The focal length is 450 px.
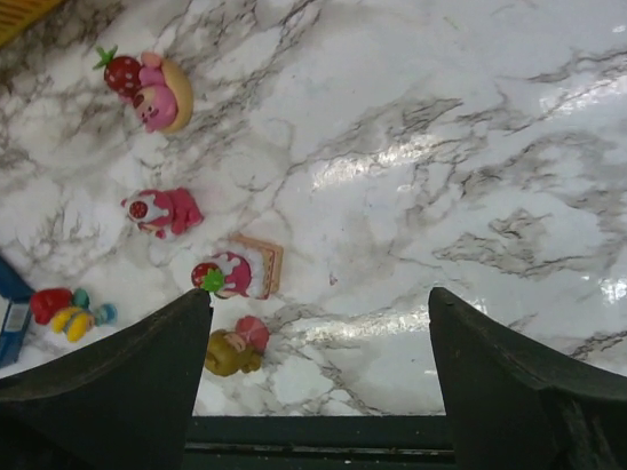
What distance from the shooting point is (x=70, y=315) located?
43.0 cm

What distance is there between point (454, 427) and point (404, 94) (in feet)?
0.764

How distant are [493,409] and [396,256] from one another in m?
0.230

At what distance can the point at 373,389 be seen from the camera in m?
0.337

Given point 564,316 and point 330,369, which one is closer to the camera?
point 564,316

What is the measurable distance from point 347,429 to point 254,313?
0.120 m

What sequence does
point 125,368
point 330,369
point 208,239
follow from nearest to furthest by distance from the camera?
point 125,368
point 330,369
point 208,239

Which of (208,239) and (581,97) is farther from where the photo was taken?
(208,239)

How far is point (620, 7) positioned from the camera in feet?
0.766

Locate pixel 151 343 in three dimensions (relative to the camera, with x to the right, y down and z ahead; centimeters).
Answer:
(-3.6, 2.4, 10.2)

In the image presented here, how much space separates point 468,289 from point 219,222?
0.210 meters

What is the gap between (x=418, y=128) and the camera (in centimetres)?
29.5

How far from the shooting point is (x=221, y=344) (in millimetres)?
341

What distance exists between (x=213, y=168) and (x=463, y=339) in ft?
1.024

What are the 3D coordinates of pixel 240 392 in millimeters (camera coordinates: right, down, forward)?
(-64, 140, 401)

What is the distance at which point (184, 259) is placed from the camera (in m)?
0.410

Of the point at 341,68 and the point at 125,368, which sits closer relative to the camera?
the point at 125,368

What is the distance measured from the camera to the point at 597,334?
25.9 centimetres

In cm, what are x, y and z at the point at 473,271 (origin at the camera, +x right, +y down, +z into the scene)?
(10.5, 2.4, 29.0)

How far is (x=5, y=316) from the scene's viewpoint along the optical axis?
0.509 meters

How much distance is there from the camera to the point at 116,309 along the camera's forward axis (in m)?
0.464

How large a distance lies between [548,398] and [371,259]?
26.0 centimetres

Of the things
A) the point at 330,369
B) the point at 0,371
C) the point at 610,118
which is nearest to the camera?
the point at 610,118
